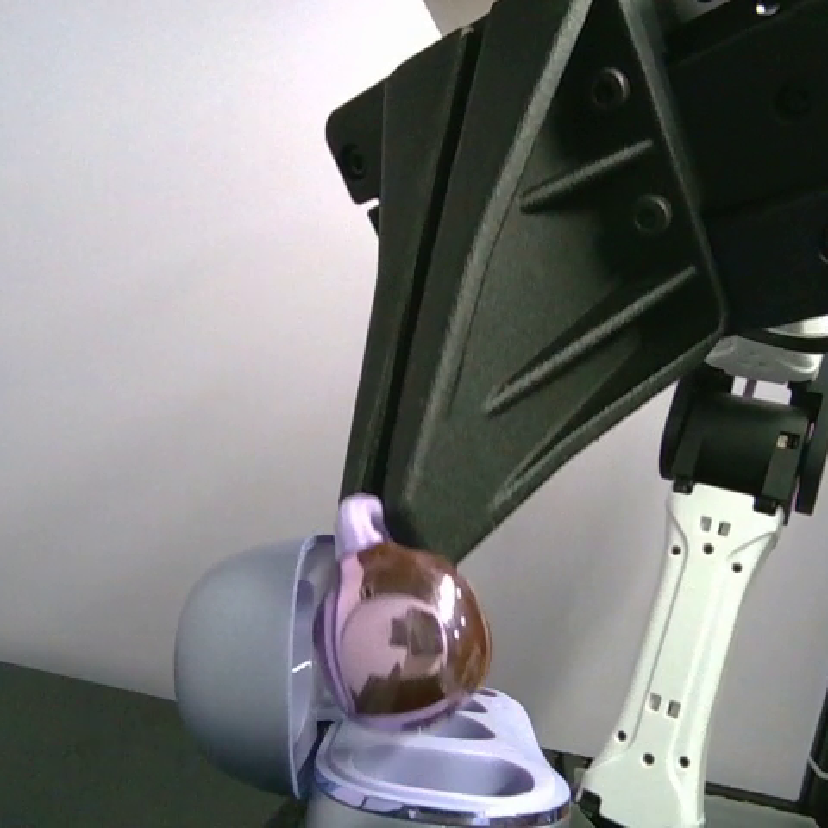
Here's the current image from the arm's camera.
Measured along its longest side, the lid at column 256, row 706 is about 0.9 inches.
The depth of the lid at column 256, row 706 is 2.8 inches.
